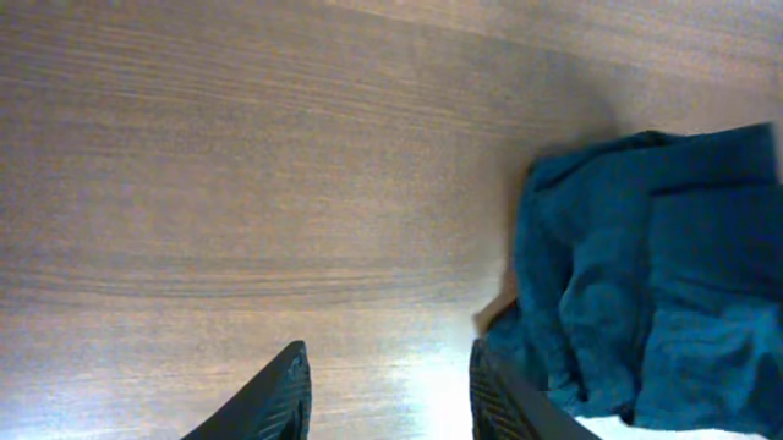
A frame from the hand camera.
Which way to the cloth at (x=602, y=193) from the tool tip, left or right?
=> Right, judging by the image.
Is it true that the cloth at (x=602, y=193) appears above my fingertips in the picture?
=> Yes.
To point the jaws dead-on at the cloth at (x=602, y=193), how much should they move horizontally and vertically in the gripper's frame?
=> You'd move 206 mm right and 76 mm down.
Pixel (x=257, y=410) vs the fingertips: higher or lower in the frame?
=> Pixel (x=257, y=410) is lower in the frame.
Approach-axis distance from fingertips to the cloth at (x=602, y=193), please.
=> It's 293 mm.
